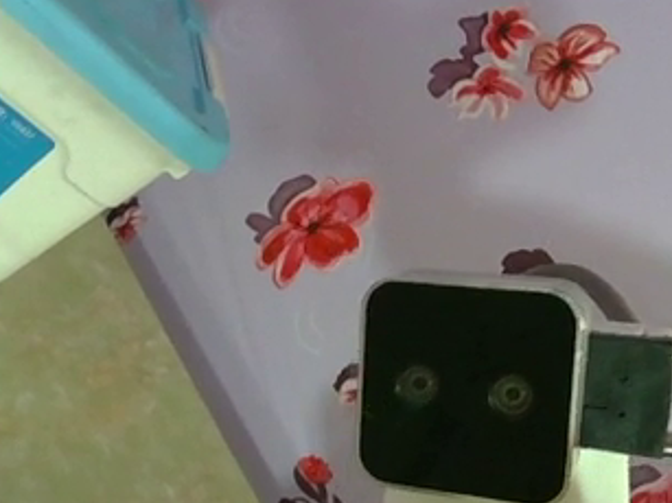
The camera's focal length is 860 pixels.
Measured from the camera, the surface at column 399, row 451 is 16 cm away.
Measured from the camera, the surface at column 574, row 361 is 15 cm away.
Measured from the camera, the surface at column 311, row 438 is 72 cm away.
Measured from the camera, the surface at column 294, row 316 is 74 cm away.
